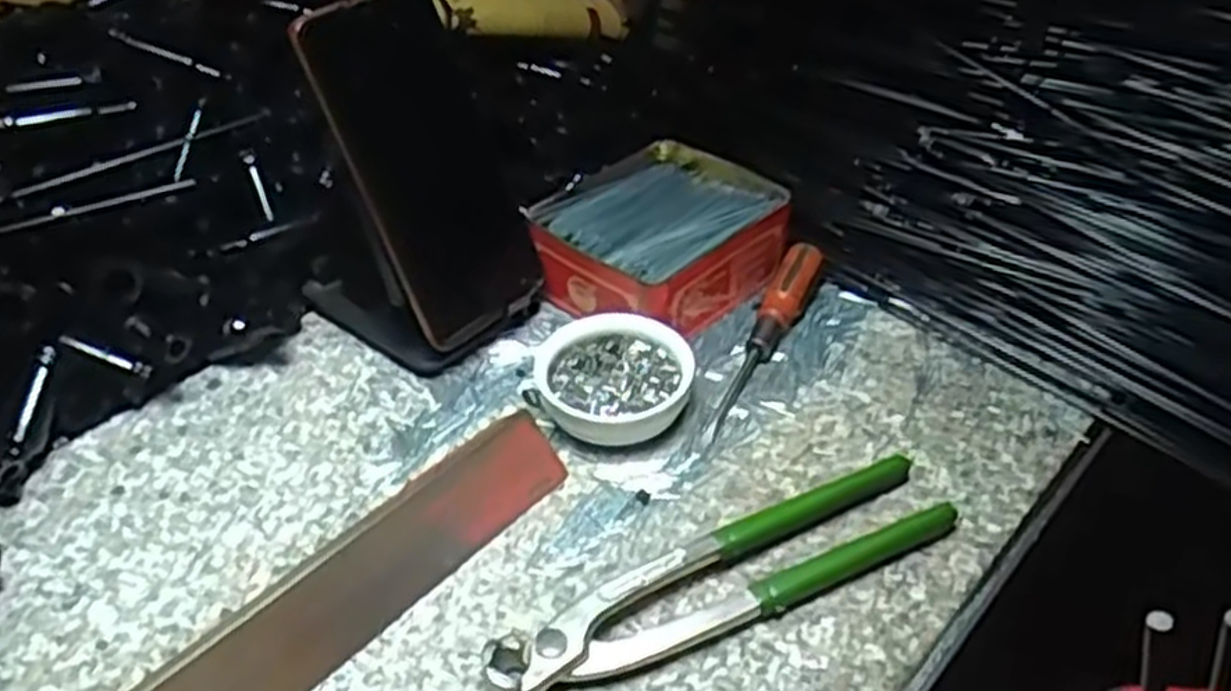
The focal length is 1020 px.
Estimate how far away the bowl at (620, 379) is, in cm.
47.8
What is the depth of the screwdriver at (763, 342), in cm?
51.2
